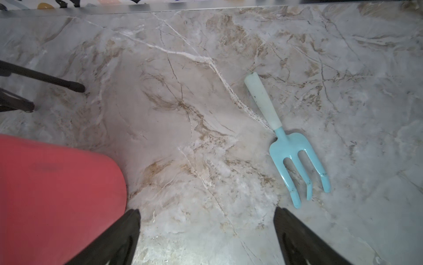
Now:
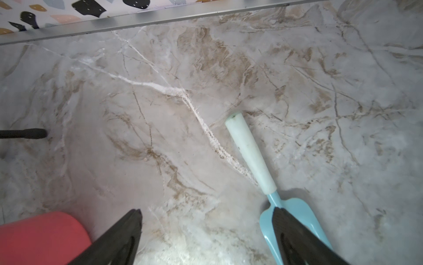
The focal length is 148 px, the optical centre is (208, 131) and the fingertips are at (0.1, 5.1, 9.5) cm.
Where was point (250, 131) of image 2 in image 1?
[263, 85]
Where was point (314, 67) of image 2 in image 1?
[307, 46]
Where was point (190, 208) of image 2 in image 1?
[213, 146]
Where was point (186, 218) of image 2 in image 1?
[209, 154]
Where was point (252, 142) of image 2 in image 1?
[265, 92]
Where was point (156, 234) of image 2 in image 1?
[184, 168]
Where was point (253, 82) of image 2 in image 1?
[264, 54]
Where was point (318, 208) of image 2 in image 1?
[311, 142]
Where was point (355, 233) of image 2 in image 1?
[336, 159]
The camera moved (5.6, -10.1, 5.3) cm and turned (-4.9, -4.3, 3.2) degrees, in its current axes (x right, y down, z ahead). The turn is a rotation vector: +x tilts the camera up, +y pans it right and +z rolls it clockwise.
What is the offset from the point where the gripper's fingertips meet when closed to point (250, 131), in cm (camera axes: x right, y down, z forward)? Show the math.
In image 1: (263, 85)
Lens distortion: small, but non-square pixels can throw off triangulation
Depth by eye: about 19.0 cm
Right of the camera = (x - centre x) * depth / focal length = (250 - 208) * 19.0 / 148 = 5.4 cm
Down from the camera = (y - centre y) * depth / focal length = (131 - 131) * 19.0 / 148 = 0.0 cm
Offset = (right, down, depth) - fingertips = (5.4, 0.0, 19.0) - (0.1, 5.1, 9.5) = (5.3, -5.1, 9.5) cm
If I closed now, would that point be between the fingertips? no
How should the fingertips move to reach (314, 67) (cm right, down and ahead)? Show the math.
In image 1: (307, 46)
Lens distortion: small, but non-square pixels can throw off triangulation
Depth by eye: about 19.4 cm
Right of the camera: about 14.0 cm
Down from the camera: about -7.9 cm
Offset = (right, down, depth) - fingertips = (14.0, -7.9, 19.4) - (0.1, 5.1, 9.5) = (13.9, -13.0, 9.9) cm
If I closed now, would that point be between the fingertips? no
